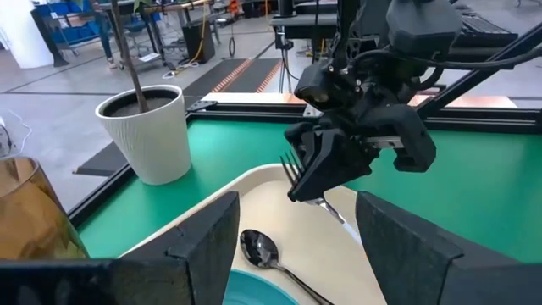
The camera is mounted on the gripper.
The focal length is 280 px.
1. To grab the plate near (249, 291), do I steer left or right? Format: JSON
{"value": "left"}
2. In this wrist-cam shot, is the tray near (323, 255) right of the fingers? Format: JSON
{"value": true}
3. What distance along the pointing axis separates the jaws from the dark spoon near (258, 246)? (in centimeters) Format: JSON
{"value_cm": 17.6}
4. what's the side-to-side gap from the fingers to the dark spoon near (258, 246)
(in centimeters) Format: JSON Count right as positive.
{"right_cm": -2.8}
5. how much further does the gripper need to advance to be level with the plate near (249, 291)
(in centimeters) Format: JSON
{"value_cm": 11.8}
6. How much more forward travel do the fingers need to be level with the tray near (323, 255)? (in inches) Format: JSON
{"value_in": 6.9}
